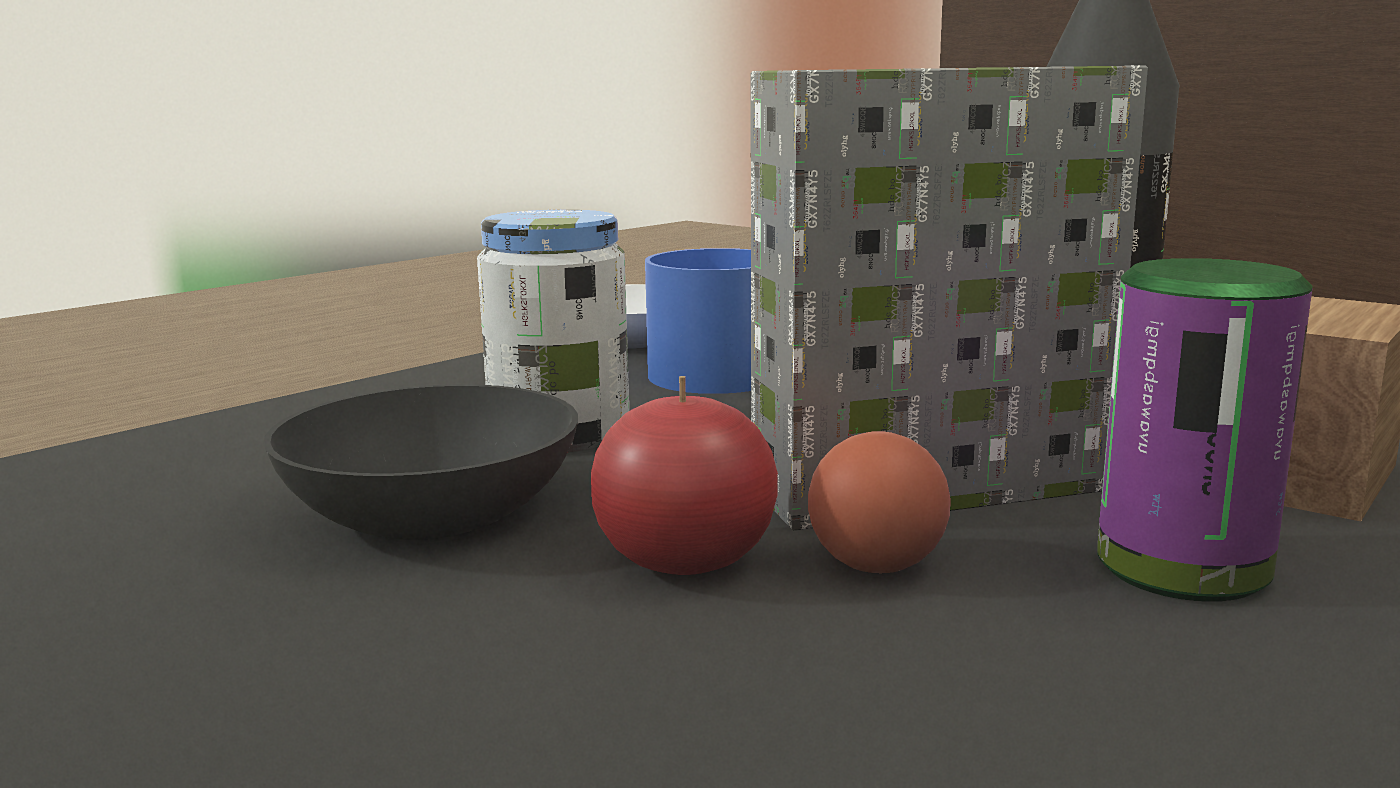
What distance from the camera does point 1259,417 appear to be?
1.348 feet

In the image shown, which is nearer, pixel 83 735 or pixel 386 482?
pixel 83 735

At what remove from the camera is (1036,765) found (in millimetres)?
333

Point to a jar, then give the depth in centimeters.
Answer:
(557, 312), 58.9 centimeters

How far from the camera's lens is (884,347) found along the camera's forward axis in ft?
1.62

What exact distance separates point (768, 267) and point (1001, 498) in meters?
0.15

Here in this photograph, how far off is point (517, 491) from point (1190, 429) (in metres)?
0.27

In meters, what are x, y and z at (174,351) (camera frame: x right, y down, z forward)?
(-1.740, -0.141, 3.782)

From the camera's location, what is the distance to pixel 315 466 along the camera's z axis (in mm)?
535

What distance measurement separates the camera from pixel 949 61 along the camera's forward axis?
19.381ft

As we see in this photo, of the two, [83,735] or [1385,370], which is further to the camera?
[1385,370]

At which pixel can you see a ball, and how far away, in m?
(879, 502), 0.433 m

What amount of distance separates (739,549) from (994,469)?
148 millimetres

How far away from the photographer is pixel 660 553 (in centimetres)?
43.7

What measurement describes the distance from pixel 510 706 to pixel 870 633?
131 mm

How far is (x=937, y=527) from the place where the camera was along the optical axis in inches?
17.40

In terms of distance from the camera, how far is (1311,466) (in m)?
0.52

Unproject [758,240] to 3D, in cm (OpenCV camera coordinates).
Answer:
(2.6, -6.9, 51.5)

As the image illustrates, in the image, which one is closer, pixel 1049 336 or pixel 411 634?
pixel 411 634
